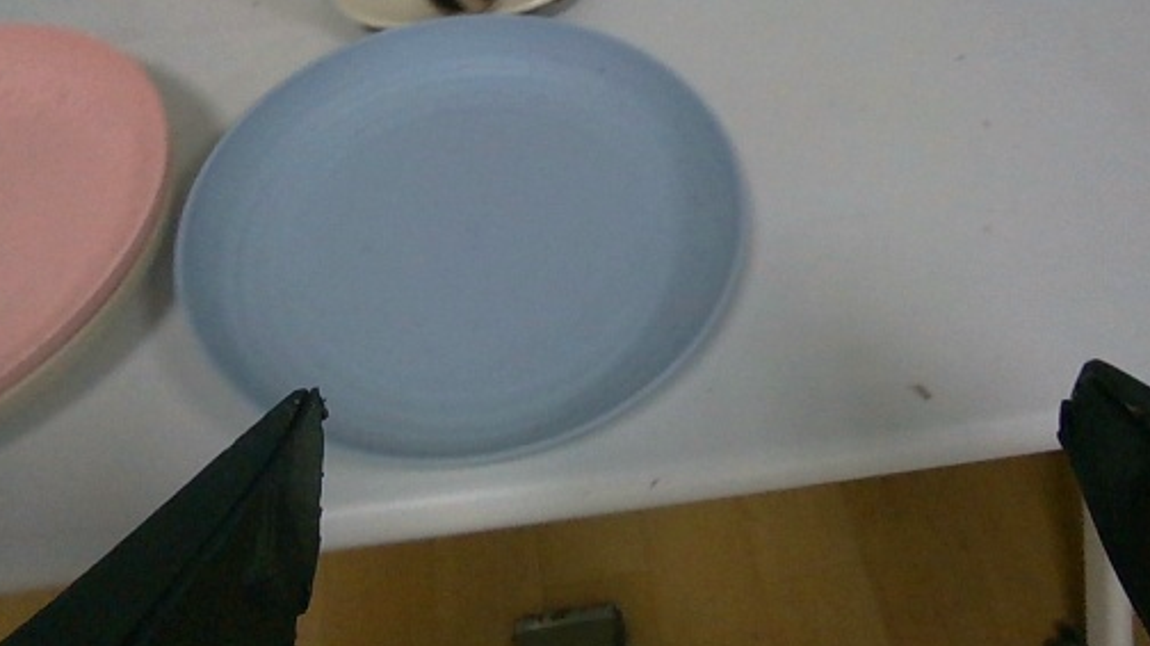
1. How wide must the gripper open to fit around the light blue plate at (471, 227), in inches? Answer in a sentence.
The span of the light blue plate at (471, 227) from edge to edge is 8.7 in.
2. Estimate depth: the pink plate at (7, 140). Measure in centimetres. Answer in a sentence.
The distance from the camera to the pink plate at (7, 140) is 41.8 cm.
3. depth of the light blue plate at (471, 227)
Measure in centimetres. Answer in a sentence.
Seen from the camera, the light blue plate at (471, 227) lies at a depth of 38.8 cm.
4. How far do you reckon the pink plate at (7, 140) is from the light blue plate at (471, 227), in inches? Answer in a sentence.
The actual distance between the pink plate at (7, 140) and the light blue plate at (471, 227) is close to 8.8 in.
